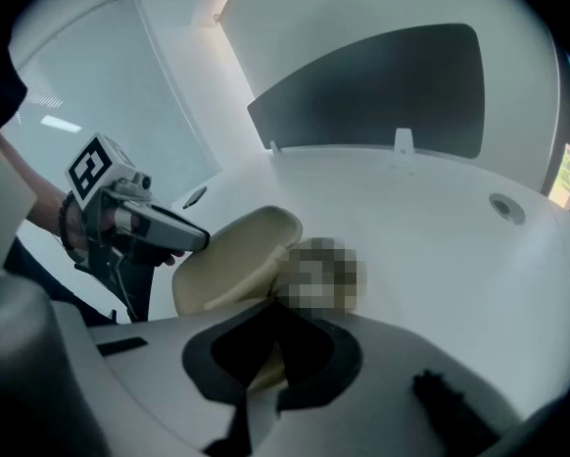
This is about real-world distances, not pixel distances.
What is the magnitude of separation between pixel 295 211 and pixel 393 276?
16.5 cm

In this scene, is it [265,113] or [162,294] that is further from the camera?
[265,113]

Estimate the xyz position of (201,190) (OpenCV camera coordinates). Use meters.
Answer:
(-0.378, -0.170, 0.600)

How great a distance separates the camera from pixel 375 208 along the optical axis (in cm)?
18.2

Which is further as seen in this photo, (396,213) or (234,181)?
(234,181)

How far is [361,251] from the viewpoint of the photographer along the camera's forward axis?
5.76 inches

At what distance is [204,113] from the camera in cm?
65.1

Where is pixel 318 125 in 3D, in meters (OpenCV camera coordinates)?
(0.103, -0.307, 0.381)

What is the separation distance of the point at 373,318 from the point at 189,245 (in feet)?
0.63

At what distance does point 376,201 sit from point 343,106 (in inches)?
10.90

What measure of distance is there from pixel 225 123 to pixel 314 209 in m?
0.89

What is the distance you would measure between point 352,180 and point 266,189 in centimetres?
19.2

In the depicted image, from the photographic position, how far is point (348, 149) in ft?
1.19

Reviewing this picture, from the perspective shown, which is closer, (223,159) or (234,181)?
(234,181)

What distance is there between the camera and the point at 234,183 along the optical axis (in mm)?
499

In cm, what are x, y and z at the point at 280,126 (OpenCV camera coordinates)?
(-1.5, -39.8, 50.3)

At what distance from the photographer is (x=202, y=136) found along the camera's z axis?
70.6 centimetres

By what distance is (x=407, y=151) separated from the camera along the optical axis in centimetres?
23.8

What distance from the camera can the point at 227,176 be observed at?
2.140 feet

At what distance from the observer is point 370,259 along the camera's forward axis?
0.446ft

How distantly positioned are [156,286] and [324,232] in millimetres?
319

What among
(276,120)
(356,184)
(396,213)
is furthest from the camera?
(276,120)

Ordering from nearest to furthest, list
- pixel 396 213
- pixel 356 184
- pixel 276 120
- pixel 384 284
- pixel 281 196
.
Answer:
1. pixel 384 284
2. pixel 396 213
3. pixel 356 184
4. pixel 281 196
5. pixel 276 120
